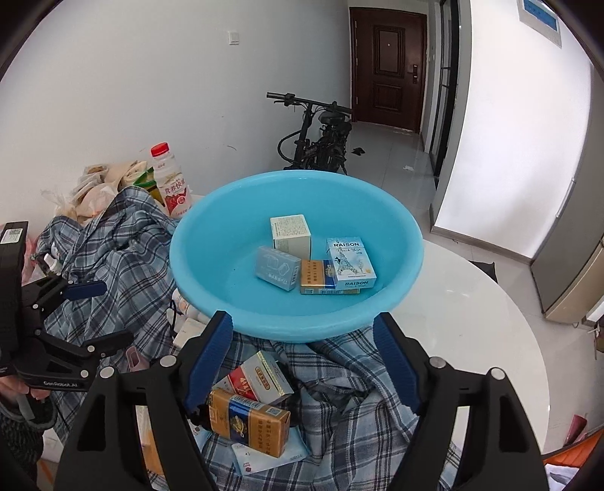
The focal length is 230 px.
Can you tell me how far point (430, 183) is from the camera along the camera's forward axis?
199.0 centimetres

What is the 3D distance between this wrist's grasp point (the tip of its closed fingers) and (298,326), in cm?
3.8

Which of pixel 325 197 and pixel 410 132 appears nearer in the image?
pixel 325 197

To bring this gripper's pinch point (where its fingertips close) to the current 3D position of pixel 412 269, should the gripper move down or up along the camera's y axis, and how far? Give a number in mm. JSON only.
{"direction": "up", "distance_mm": 21}

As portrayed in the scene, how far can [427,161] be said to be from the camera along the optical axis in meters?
2.38

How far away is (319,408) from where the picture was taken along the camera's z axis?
202 millimetres

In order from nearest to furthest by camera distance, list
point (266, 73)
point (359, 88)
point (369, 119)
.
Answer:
1. point (266, 73)
2. point (359, 88)
3. point (369, 119)

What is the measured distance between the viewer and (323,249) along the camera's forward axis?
38.7 centimetres

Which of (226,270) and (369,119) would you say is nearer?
(226,270)

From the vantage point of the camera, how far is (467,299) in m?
0.31

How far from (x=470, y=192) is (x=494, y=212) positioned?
0.25m

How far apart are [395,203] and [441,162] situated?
2.31 meters

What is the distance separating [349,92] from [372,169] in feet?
6.38

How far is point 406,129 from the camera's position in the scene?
10.473 ft

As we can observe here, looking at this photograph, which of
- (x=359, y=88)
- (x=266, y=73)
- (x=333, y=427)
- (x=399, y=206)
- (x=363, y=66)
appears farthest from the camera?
(x=359, y=88)

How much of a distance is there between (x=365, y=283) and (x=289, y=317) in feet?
0.54

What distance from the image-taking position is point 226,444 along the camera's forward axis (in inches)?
7.52

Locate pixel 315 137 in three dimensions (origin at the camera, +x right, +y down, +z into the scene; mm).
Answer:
(144, -1193, 2174)

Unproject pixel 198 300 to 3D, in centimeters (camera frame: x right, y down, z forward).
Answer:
(-8.6, 4.0, 18.0)

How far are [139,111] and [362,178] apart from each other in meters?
1.90

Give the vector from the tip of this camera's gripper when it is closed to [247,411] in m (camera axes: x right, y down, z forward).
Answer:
(-0.052, 0.112, 0.047)

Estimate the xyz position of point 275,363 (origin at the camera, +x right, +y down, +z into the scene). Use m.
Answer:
(-0.028, 0.119, 0.230)

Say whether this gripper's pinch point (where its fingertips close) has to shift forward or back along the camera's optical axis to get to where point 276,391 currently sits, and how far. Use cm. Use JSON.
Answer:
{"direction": "forward", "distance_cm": 6.7}

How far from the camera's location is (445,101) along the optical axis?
1.59 metres

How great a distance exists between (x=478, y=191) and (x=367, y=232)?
4.348 feet

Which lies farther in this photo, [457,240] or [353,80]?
[353,80]

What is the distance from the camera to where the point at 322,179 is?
0.37m
